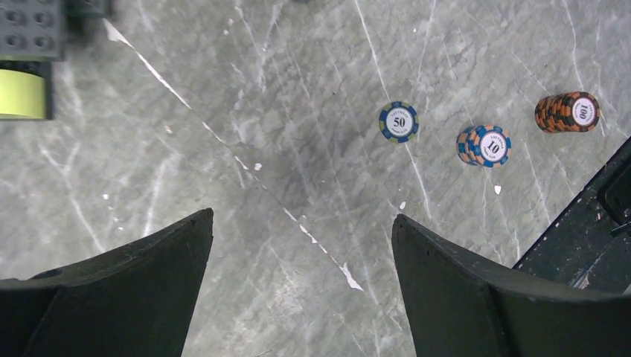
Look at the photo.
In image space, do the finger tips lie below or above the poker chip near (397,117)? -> below
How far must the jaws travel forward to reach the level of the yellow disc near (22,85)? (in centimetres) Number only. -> 11.8
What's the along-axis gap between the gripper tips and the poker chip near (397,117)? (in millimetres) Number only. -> 161
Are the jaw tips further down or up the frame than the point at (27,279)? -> up
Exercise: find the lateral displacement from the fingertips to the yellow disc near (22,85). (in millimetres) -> left by 209
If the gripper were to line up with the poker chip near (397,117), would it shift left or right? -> right
